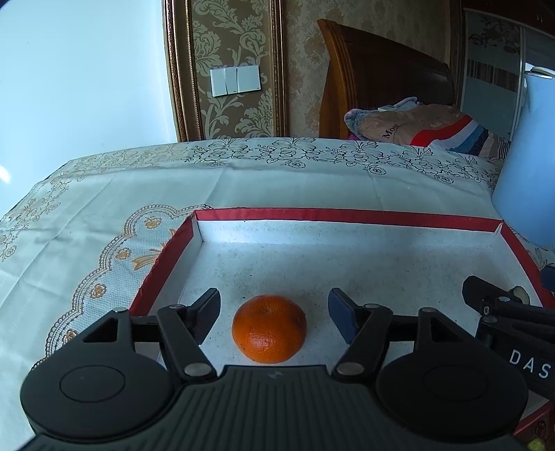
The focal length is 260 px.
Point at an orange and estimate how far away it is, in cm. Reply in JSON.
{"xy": [270, 329], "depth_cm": 13.3}
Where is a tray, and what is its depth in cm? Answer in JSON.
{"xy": [347, 217], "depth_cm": 21.7}
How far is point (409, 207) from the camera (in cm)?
28.0
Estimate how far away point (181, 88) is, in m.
0.637
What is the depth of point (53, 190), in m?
0.374
